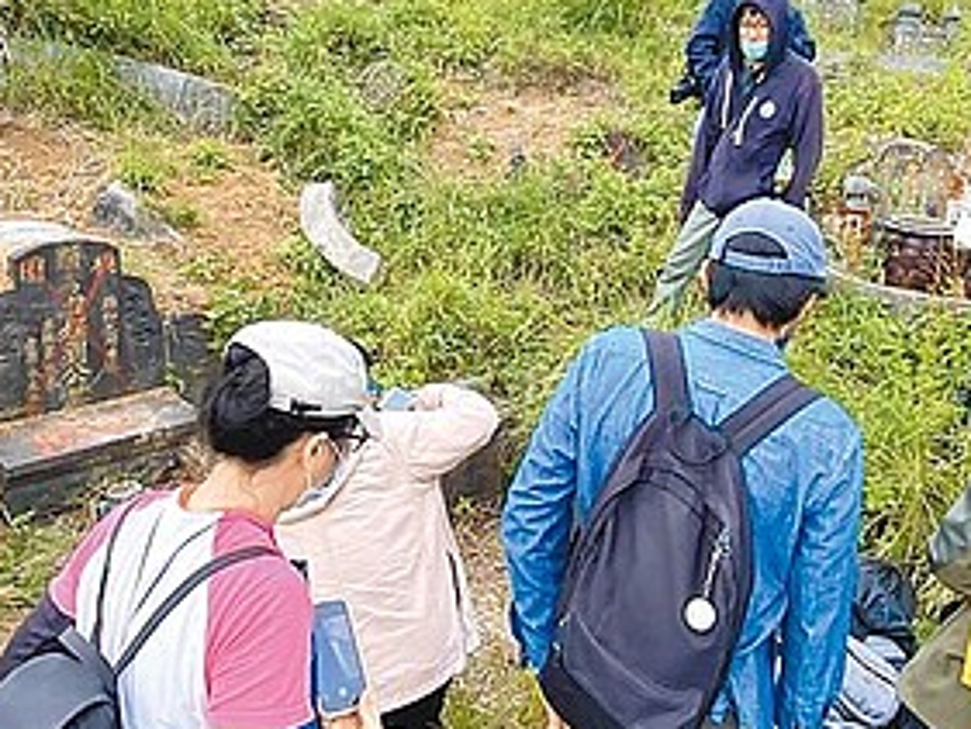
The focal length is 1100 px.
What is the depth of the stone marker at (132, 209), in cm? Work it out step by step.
Edge pixels: (97, 192), (177, 240)
True span across the view ≈ 36.7 cm
Span in the image = sqrt((177 - 97)^2 + (240 - 192)^2) = 93 px
Depth = focal length * true span / span in the image = 1100 * 36.7 / 93 = 434.1 cm
